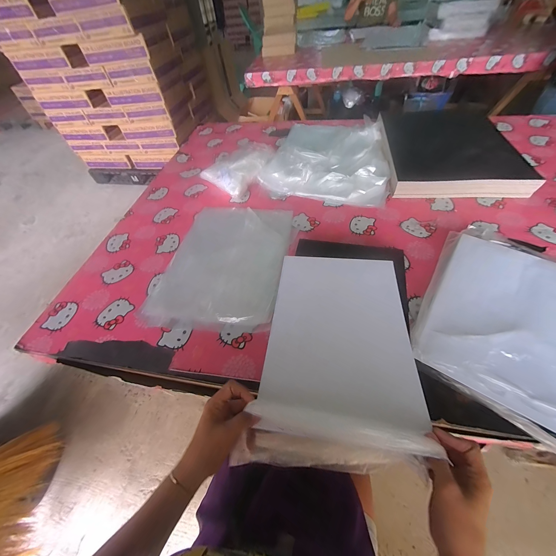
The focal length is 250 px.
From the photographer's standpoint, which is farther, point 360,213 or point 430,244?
point 360,213

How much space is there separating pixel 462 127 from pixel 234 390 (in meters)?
1.059

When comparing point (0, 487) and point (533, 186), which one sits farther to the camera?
point (0, 487)

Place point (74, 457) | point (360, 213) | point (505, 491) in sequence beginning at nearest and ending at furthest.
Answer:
point (360, 213) < point (505, 491) < point (74, 457)

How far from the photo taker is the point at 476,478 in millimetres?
299

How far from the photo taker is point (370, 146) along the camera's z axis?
0.934 metres

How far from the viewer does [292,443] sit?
348 mm

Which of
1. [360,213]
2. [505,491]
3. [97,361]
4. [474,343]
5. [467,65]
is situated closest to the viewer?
[474,343]

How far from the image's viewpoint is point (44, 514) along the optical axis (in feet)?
3.743

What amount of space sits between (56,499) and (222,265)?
4.894 ft

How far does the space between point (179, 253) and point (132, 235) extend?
0.694ft

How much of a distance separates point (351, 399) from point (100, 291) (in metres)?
0.675

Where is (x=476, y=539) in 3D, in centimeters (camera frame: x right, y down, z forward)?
(21.6, 28.5, 27.0)

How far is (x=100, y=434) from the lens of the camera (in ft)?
4.336

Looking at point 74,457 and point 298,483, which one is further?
point 74,457

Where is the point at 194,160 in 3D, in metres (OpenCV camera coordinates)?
(-0.368, -0.520, 1.096)

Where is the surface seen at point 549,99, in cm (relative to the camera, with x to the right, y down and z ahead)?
(160.8, -105.7, 146.5)

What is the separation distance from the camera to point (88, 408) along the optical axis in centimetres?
142.5

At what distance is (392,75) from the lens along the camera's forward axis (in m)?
1.801

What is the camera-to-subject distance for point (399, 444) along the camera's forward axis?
0.327 metres

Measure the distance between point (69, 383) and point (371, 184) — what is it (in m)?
1.972

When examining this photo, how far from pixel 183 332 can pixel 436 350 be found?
524 mm

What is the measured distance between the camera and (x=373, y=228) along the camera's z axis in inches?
28.42
